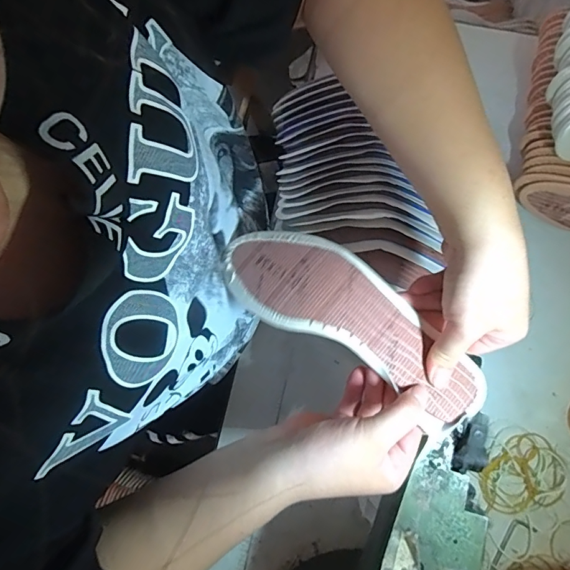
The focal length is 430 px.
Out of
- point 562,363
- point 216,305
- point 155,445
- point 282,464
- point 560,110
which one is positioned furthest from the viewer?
point 155,445

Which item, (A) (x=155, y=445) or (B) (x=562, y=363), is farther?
(A) (x=155, y=445)

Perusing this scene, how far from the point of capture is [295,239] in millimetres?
367

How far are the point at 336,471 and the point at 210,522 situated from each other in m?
0.09

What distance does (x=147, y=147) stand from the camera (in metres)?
0.24

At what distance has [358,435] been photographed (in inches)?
11.73

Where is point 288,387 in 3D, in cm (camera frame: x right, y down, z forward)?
(0.4, 12.5, 52.4)

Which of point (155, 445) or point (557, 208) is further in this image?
point (155, 445)

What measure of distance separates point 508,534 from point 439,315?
311 millimetres

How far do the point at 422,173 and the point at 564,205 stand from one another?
1.037ft

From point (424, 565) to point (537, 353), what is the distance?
309 millimetres

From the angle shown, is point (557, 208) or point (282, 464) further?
point (557, 208)

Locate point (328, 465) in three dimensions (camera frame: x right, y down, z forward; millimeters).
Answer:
(30, 122, 295)

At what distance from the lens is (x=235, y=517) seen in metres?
0.30

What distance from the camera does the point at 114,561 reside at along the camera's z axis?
30.0 cm

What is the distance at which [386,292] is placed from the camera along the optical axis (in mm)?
337

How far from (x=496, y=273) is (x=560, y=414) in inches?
13.10

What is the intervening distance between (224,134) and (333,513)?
1.370 ft

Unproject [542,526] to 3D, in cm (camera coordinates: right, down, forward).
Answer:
(28.5, 26.7, 47.9)

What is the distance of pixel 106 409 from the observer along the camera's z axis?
246 mm

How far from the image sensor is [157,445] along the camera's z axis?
59.7cm

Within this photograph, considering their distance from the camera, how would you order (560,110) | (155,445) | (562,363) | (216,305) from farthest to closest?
(155,445) → (562,363) → (560,110) → (216,305)

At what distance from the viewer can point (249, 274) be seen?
36.6 centimetres
